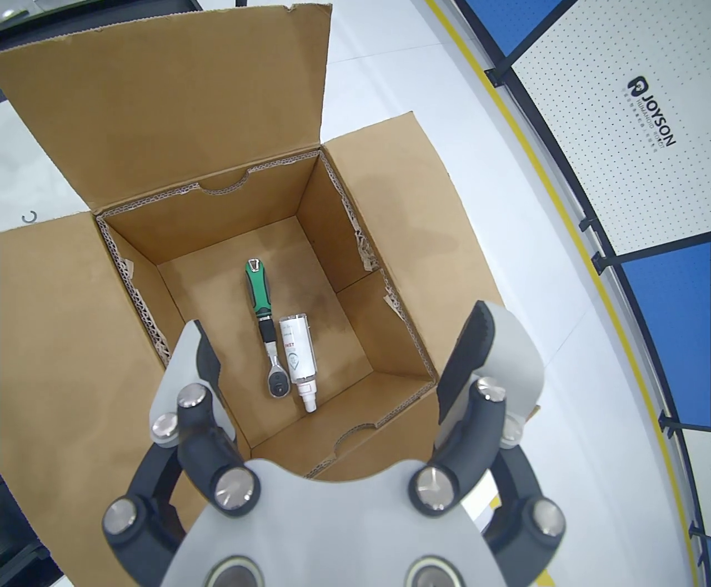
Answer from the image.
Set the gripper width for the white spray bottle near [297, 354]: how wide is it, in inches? roughly 1.4in
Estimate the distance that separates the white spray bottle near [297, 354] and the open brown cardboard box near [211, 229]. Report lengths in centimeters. Straight line: 20.0cm.
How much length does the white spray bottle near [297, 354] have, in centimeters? 13.4cm, roughly.
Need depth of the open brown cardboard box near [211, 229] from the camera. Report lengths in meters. Close to 0.345m.
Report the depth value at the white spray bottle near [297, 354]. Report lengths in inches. It's roughly 14.2in from the lens.
